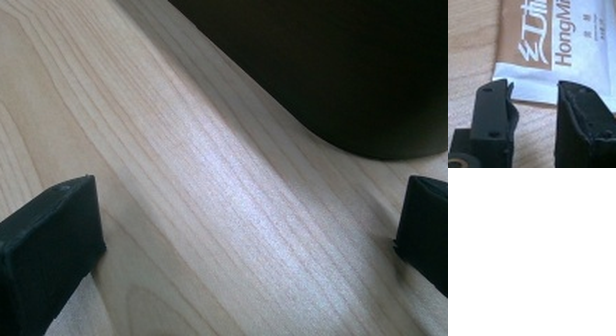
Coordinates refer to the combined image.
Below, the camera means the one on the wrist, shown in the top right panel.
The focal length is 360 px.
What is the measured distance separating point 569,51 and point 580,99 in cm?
5.0

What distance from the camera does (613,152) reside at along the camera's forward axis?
0.072 meters

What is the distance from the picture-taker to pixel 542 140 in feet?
0.390

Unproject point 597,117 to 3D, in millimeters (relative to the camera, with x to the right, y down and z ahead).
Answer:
(14, 7, 80)

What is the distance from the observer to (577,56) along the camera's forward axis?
0.443 ft

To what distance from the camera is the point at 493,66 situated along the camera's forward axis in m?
0.125

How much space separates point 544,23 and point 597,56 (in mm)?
24

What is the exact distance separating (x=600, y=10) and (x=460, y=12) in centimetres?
5.7

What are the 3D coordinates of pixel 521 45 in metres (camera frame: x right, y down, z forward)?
(-0.004, -0.014, 0.131)

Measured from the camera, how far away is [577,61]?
0.440 ft

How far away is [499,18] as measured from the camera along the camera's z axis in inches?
5.31

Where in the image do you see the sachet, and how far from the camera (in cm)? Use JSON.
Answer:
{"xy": [560, 38], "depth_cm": 13.7}

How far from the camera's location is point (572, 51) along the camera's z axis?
135 millimetres

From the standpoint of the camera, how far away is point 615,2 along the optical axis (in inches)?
6.08

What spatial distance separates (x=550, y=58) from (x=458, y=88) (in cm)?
3.6
